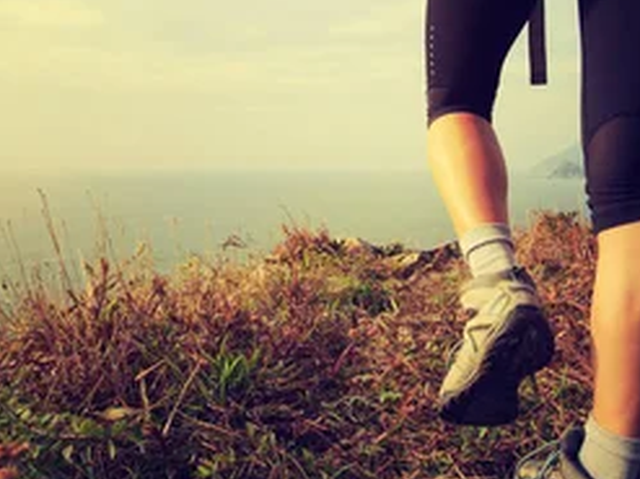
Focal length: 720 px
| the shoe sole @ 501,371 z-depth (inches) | 35.2 |
